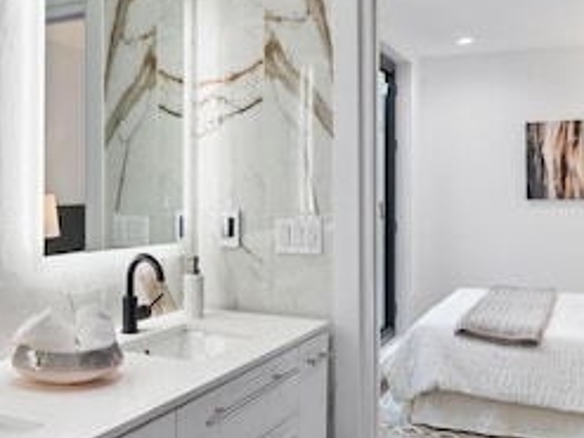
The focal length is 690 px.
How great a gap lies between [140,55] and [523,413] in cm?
271

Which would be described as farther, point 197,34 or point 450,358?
point 450,358

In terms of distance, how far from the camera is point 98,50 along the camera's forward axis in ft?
6.84

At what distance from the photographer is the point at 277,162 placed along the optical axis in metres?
2.47

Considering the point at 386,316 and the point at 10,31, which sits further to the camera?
the point at 386,316

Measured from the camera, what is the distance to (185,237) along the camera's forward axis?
2.53 m

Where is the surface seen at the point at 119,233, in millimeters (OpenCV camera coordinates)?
(-561, 44, 2187)

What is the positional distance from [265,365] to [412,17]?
3376 mm

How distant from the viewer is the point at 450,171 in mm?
6142

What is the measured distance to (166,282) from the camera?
94.4 inches

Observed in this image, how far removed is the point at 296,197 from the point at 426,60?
13.4 ft

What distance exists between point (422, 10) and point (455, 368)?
223 centimetres

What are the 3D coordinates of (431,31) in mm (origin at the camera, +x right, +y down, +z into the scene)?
(986, -1359, 5096)

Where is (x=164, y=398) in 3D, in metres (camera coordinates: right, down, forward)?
(-0.27, 0.37, 1.45)

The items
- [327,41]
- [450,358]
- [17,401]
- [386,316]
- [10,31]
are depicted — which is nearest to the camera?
[17,401]

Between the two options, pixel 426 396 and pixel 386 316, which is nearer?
pixel 426 396

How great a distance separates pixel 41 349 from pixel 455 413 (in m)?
2.85

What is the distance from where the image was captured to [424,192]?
6.19 metres

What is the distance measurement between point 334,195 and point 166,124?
0.64 m

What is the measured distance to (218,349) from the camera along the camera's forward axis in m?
2.15

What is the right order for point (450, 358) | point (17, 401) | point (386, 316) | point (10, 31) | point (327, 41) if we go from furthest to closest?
point (386, 316) > point (450, 358) > point (327, 41) > point (10, 31) > point (17, 401)

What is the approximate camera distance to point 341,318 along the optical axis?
94.3 inches

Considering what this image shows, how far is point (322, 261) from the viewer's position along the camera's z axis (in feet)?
7.97
